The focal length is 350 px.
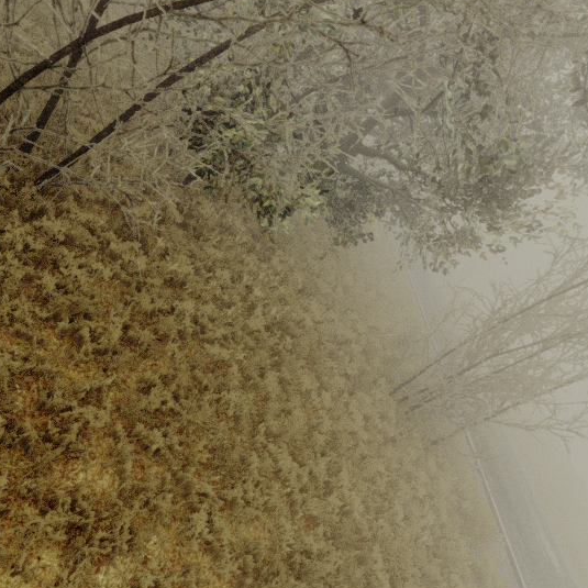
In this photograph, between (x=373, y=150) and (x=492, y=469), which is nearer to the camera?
(x=373, y=150)

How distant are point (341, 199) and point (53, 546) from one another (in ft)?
35.9

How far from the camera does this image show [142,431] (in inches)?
215

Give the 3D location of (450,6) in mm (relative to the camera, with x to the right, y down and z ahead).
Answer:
(2173, -3982, 4930)

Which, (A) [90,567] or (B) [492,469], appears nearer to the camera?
(A) [90,567]

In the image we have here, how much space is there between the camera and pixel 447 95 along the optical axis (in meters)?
6.87

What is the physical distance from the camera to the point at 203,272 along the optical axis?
8869 mm

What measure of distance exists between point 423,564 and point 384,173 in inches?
483

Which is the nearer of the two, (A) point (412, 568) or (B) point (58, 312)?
(B) point (58, 312)

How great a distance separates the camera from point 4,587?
3.71 metres

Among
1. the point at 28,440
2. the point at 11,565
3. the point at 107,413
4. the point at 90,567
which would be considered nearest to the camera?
the point at 11,565

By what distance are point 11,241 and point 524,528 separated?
2012 centimetres

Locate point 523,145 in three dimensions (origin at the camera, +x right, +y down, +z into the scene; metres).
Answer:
(3.67, -2.35, 5.55)

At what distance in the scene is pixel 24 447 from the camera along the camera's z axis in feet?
14.8

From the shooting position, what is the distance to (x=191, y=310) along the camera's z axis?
741cm

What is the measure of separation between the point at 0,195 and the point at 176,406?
15.1 feet

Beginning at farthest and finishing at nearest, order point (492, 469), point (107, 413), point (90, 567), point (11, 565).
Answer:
1. point (492, 469)
2. point (107, 413)
3. point (90, 567)
4. point (11, 565)

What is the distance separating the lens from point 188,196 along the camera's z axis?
10281mm

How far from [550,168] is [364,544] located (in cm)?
941

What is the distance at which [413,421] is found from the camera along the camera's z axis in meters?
12.8

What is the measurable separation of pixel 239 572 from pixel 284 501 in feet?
6.42

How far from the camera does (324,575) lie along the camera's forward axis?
584 centimetres

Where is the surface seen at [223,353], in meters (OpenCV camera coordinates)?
(-1.43, 1.23, 7.25)
